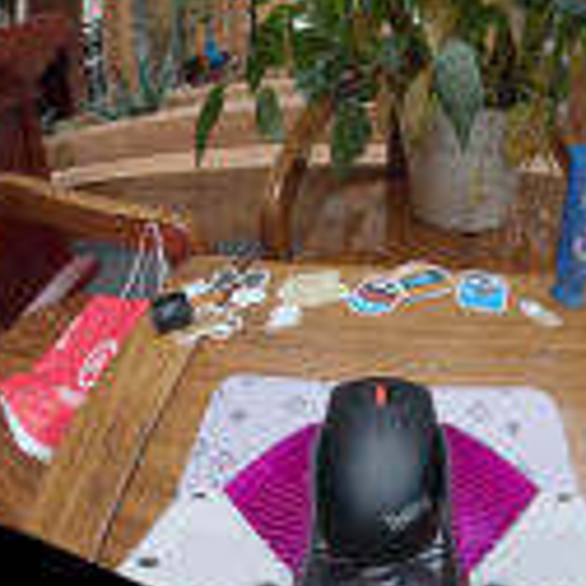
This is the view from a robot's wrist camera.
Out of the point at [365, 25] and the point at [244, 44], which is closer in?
The point at [365, 25].

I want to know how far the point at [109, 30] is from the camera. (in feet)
13.7ft.

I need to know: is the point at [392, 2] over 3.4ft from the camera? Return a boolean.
False

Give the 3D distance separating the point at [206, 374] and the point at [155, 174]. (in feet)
4.8ft.

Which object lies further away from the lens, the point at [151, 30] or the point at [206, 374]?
The point at [151, 30].

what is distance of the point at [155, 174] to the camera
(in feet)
5.2ft.

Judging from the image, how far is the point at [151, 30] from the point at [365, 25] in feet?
19.6ft.

